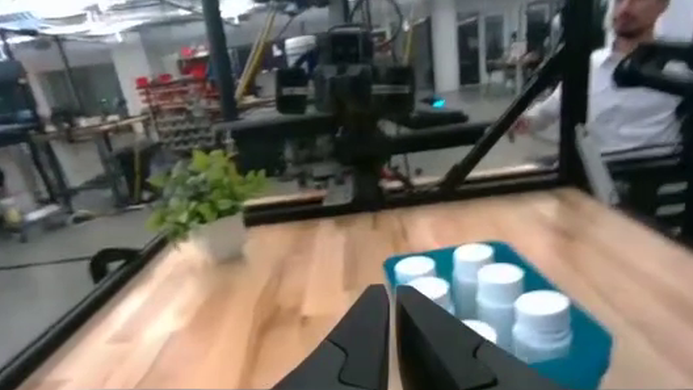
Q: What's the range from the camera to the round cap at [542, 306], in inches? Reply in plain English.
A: The distance between the lens and the round cap at [542, 306] is 11.0 in.
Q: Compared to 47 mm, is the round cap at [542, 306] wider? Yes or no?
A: no
